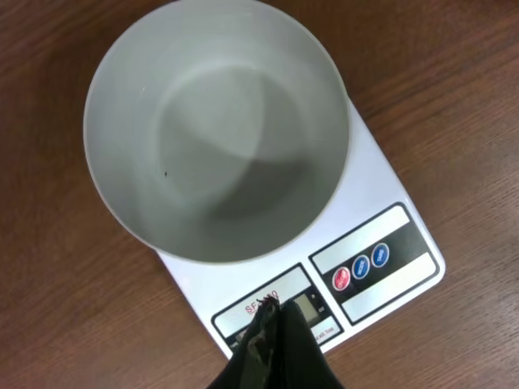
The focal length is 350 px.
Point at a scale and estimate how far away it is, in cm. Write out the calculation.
Position in the image: (364, 261)
Opposite edges: (200, 317), (402, 187)
Span in the image = √((402 - 200)² + (317 - 187)²) = 240 px
Physical span ≈ 15.1 cm
Depth = focal length × physical span / span in the image = 350 × 15.1 / 240 = 22.0 cm
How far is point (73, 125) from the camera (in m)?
0.243
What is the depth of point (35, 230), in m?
0.245
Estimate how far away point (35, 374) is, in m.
0.247
